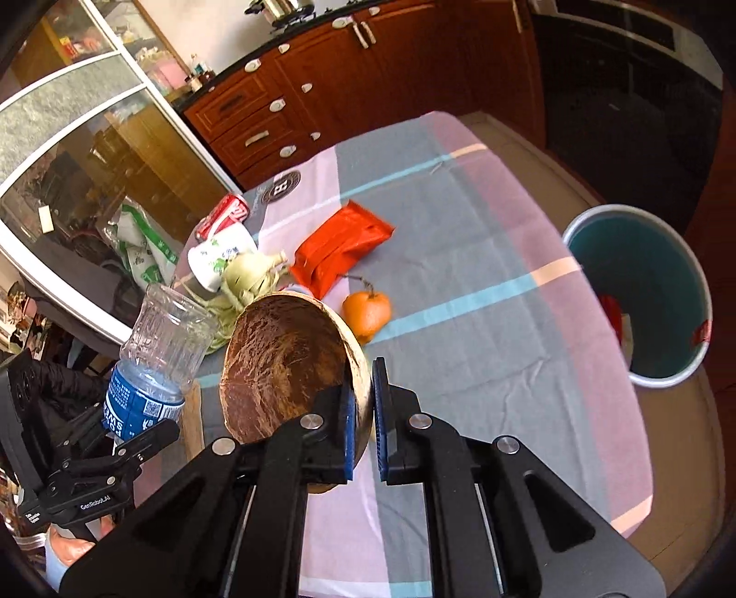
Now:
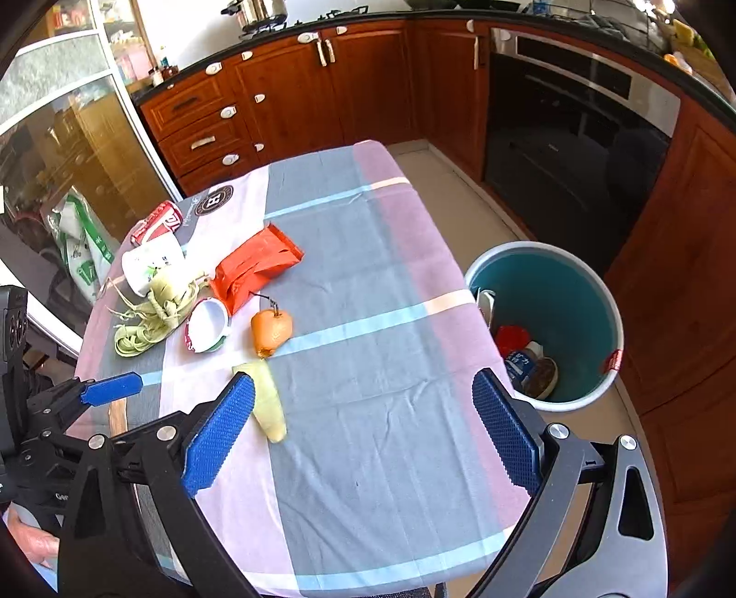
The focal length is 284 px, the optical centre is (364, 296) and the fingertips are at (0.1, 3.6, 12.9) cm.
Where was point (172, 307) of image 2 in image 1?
[249, 297]
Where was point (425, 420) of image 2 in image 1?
[543, 404]
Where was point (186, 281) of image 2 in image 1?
[262, 269]
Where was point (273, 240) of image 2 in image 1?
[356, 217]
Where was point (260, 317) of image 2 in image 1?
[353, 301]
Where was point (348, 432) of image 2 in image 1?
[460, 422]
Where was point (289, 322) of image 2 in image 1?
[387, 304]
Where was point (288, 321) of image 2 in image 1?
[386, 302]
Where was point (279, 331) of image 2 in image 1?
[376, 314]
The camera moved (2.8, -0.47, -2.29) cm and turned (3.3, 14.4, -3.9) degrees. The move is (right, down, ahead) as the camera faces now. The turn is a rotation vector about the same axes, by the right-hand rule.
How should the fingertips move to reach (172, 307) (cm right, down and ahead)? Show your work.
In image 1: (249, 297)
Lens distortion: too large to triangulate
Depth ≈ 24.3 cm
Right of the camera ≈ -19.7 cm
Down from the camera ≈ 1.1 cm
From the fingertips = (right, down, depth) - fingertips = (-19.7, 1.1, 24.3) - (0.1, 3.6, 12.9) = (-19.8, -2.5, 11.4) cm
Would closing now pinch that exact spot? no
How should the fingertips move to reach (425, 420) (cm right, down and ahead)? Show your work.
In image 1: (543, 404)
Lens distortion: too large to triangulate
Depth ≈ 19.5 cm
Right of the camera ≈ 4.6 cm
Down from the camera ≈ 9.3 cm
From the fingertips = (right, down, depth) - fingertips = (4.6, 9.3, 19.5) - (0.1, 3.6, 12.9) = (4.5, 5.7, 6.6) cm
Would closing now pinch that exact spot? no
